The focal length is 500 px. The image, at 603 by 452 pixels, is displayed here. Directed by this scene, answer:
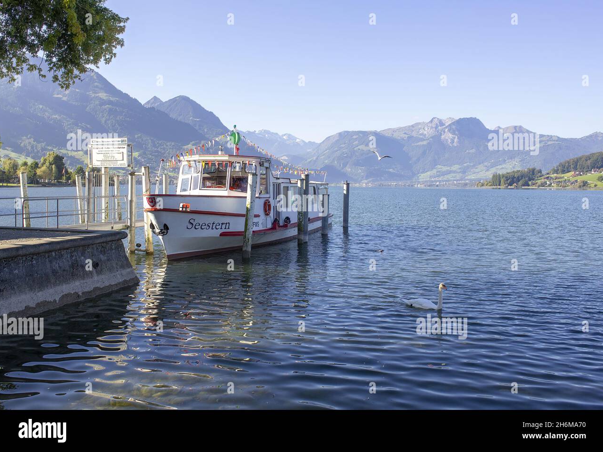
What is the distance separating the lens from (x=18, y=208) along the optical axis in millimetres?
61641

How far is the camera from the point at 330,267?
2233 centimetres

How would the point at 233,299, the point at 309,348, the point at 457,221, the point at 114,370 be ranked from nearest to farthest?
the point at 114,370 < the point at 309,348 < the point at 233,299 < the point at 457,221

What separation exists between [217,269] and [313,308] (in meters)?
7.55

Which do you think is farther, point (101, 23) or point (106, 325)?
point (101, 23)

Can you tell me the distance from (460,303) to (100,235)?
10.7 meters

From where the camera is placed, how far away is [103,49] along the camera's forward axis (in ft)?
57.5

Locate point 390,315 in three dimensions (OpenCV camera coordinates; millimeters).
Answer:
(2375, 2382, 13395)

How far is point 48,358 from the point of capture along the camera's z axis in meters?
9.44

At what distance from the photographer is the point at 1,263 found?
10.8 meters

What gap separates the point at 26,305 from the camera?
11.5m

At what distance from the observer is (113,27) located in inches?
676

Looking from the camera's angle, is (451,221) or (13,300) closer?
(13,300)

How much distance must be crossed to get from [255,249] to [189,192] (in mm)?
4785

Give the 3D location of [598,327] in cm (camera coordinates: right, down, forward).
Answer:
(740, 252, 1247)

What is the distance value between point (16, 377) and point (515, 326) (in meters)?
10.8

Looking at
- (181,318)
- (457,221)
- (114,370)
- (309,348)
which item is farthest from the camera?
(457,221)

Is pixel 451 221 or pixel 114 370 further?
pixel 451 221

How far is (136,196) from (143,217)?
247 inches

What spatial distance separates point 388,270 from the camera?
21104mm

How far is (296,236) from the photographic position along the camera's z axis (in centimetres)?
3400

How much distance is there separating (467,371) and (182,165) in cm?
2003
